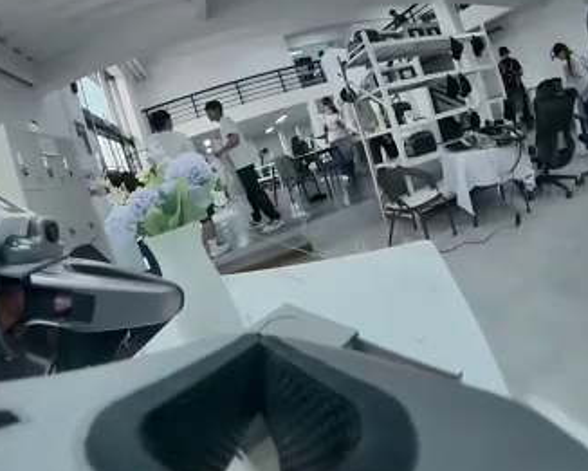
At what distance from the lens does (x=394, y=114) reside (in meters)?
2.456

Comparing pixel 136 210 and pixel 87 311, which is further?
pixel 136 210

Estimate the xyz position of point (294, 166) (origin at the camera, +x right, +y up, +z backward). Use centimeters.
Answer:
(2.0, 100.8, -392.7)

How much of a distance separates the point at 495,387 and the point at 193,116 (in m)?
4.566

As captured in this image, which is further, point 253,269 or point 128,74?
point 128,74

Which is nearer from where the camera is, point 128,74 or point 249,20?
point 249,20

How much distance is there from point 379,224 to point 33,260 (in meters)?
3.236

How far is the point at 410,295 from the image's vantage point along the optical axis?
0.543m

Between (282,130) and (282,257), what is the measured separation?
2.598 meters

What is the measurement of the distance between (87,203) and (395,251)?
2.340 meters

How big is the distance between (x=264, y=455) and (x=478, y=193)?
349.8cm

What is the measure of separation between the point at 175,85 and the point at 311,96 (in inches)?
88.04

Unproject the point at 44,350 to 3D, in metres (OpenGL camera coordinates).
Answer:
(-0.167, -0.085, -0.137)

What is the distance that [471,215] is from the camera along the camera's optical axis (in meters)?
2.491

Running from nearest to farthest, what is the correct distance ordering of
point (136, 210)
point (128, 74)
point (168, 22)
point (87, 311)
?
point (87, 311)
point (136, 210)
point (168, 22)
point (128, 74)

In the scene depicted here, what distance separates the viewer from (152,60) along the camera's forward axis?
3417mm

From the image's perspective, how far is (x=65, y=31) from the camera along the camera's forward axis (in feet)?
5.157

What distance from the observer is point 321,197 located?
4.063m

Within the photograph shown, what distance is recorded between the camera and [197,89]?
3.762 meters

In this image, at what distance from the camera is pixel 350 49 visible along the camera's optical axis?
8.418 feet

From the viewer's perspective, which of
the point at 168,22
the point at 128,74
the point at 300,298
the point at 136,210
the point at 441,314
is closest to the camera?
the point at 136,210

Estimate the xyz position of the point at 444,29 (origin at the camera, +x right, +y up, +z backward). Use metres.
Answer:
(2.280, 2.904, -3.086)

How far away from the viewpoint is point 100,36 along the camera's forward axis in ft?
6.174
